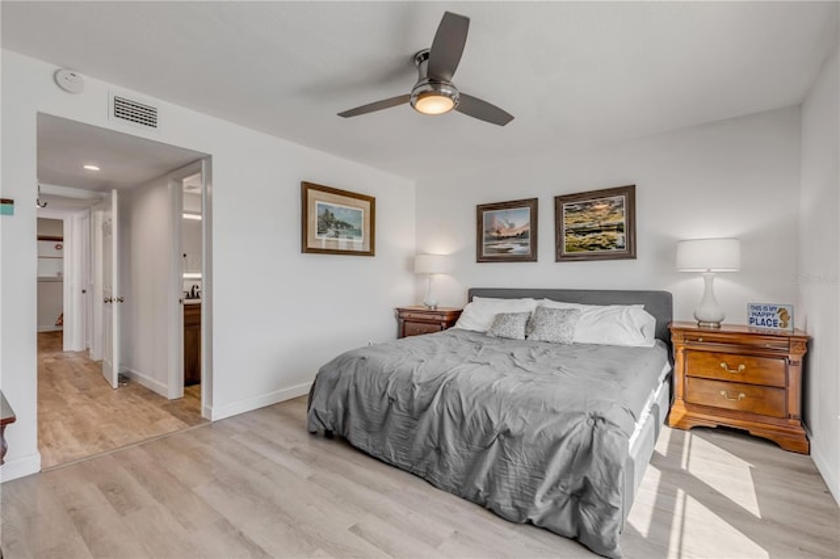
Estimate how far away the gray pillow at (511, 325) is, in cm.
366.1
